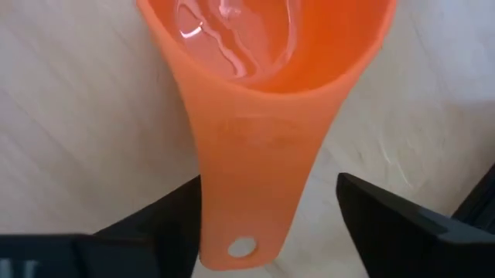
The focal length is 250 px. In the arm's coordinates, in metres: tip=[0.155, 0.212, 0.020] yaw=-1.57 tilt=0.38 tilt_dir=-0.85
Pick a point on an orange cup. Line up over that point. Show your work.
Orange cup: at (261, 120)
Going straight down, the gripper lands at: (272, 183)
Error right in the picture ≈ -0.015 m
Error up in the picture ≈ 0.029 m
Picture right, in the arm's axes = (cos(yaw), sin(yaw)) = (cos(-1.57), sin(-1.57)) = (0.001, -1.000)
Picture up, in the arm's axes = (-sin(yaw), cos(yaw)) = (1.000, 0.001)
Move = error right · picture right + error up · picture up = -0.015 · (0.001, -1.000) + 0.029 · (1.000, 0.001) = (0.029, 0.015) m
New position = tip + move = (0.155, 0.212) + (0.029, 0.015) = (0.184, 0.227) m
Distance to move = √(0.029² + 0.015²) = 0.033 m
Lined up before the move (within 0.02 m)? 0.033 ≥ 0.02, so no
